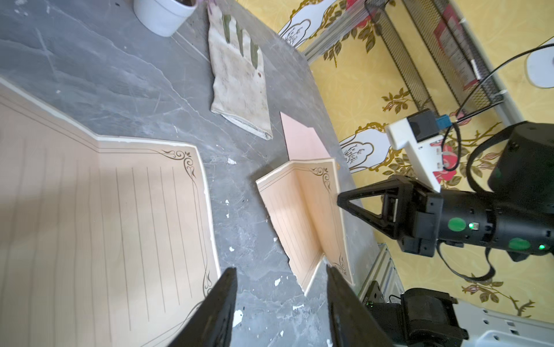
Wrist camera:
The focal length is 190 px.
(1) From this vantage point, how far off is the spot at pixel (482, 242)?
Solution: 191 mm
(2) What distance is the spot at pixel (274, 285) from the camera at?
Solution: 264 mm
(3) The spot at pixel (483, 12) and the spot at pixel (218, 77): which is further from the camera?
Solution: the spot at pixel (483, 12)
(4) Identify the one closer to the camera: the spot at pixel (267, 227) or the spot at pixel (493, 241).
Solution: the spot at pixel (493, 241)
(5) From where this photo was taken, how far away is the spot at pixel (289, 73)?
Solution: 565 mm
